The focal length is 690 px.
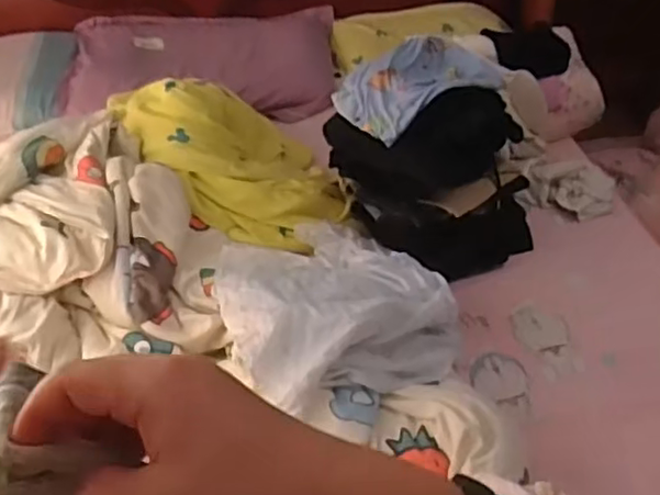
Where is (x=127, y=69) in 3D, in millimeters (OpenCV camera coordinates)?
(-527, -464, 1806)

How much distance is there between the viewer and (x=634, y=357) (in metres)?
1.053

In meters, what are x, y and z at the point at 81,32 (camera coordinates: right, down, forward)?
(-0.682, -0.592, 1.905)

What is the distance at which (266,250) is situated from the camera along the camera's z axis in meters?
1.169

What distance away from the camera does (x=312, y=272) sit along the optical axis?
1.082 meters

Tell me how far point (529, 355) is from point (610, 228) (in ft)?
1.277

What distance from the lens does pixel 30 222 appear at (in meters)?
1.139

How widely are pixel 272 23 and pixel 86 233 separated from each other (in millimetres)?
1094

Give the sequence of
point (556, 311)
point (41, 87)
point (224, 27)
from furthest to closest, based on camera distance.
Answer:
1. point (224, 27)
2. point (41, 87)
3. point (556, 311)

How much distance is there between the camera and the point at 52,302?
1.130 m

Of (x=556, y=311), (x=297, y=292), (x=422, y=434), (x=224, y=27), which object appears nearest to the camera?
(x=422, y=434)

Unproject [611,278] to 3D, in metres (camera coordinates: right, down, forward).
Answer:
(0.506, 0.055, 1.242)

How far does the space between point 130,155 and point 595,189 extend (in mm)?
936

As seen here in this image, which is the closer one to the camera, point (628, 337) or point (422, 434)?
point (422, 434)

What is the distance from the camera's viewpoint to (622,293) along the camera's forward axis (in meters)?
1.187

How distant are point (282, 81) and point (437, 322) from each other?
0.978 m

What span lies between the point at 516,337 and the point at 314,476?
94.4 centimetres

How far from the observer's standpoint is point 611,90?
2364mm

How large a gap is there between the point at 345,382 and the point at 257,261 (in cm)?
27.7

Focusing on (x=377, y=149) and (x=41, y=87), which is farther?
(x=41, y=87)

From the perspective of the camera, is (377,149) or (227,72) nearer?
(377,149)

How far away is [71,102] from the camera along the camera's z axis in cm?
173.6

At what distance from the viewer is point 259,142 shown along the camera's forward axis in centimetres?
144.4
